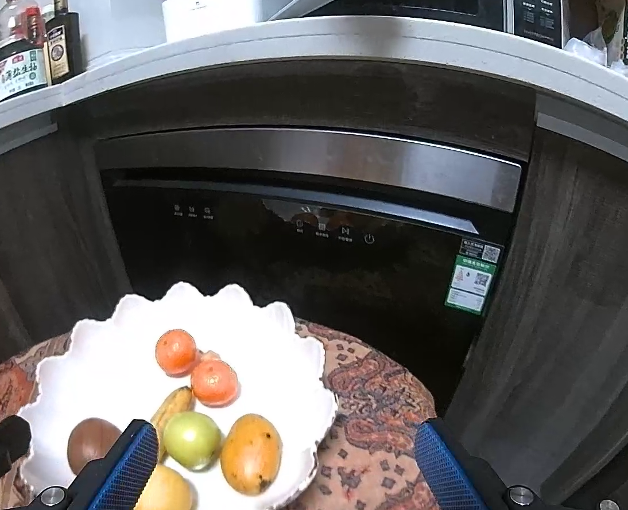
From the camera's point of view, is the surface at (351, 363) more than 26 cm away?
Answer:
Yes.
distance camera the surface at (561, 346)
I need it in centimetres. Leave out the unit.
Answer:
34.2
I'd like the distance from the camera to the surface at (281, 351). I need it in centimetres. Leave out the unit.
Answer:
32.5
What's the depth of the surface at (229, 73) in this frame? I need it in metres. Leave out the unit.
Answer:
0.355
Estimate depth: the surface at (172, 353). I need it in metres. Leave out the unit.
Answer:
0.323
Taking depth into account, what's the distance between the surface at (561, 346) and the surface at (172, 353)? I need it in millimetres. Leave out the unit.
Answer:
443
